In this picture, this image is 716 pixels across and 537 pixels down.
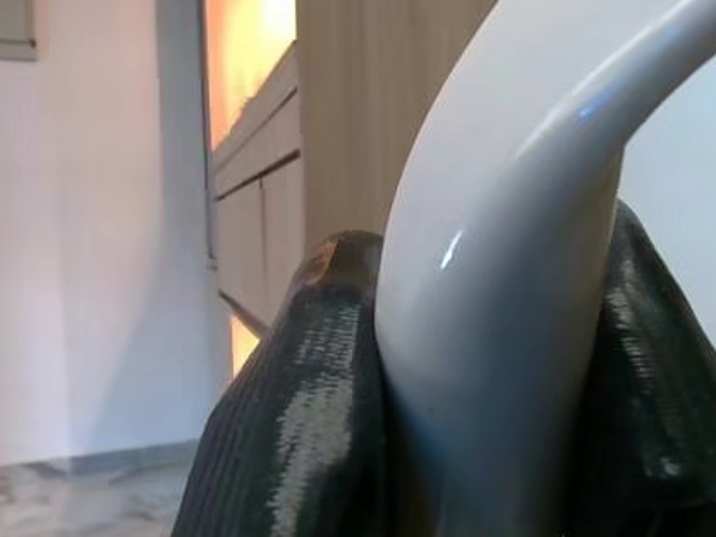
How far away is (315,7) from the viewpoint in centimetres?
99.6

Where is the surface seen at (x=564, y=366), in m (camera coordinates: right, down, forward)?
(0.018, 0.008, 0.060)

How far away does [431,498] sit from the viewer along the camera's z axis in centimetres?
6.6

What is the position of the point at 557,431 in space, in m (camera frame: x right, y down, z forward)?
(0.019, 0.015, 0.064)

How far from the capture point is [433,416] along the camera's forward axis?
62 mm

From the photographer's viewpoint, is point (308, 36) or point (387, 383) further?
point (308, 36)

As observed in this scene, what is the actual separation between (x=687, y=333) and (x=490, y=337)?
21 mm

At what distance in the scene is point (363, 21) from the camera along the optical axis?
0.988 metres

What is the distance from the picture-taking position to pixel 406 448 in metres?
0.065

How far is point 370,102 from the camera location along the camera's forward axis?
979 mm

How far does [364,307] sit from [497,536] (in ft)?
0.086

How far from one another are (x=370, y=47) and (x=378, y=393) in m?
0.978

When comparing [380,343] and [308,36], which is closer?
[380,343]

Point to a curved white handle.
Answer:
[552, 205]

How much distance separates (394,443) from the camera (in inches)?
2.59

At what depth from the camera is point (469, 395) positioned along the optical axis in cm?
6.0
